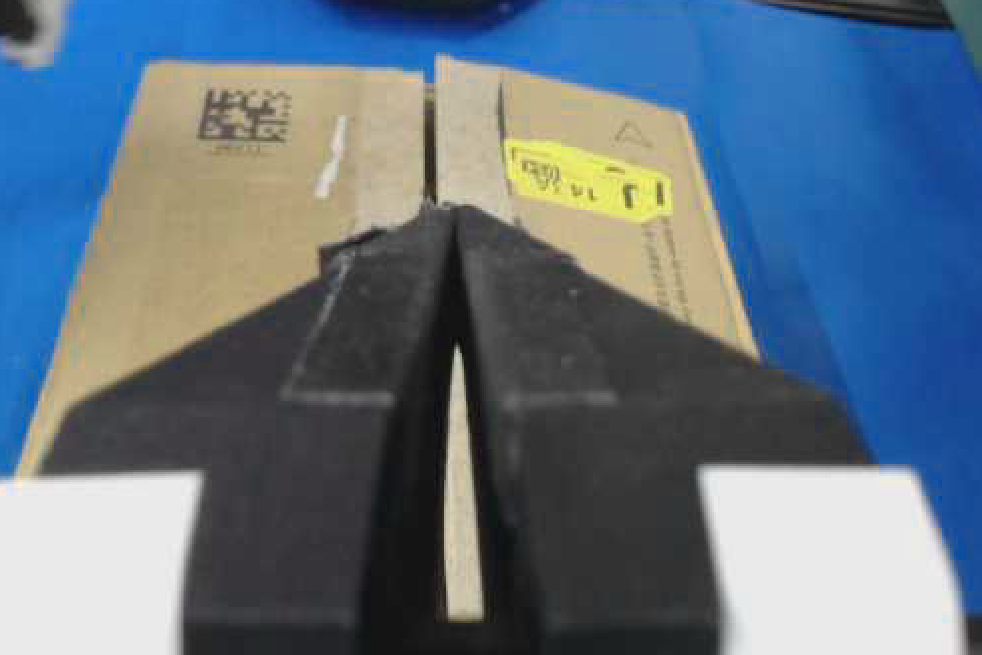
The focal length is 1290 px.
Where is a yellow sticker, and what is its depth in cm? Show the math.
Location: (556, 173)
Opposite edges: (506, 162), (672, 200)
Apparent span = sqrt((672 - 506)^2 + (200 - 162)^2) = 170 px
Actual span ≈ 6.1 cm
Depth = focal length * actual span / apparent span = 1290 * 6.1 / 170 = 46.3 cm
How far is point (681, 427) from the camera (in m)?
0.092
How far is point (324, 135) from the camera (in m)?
0.460
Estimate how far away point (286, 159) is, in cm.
44.7
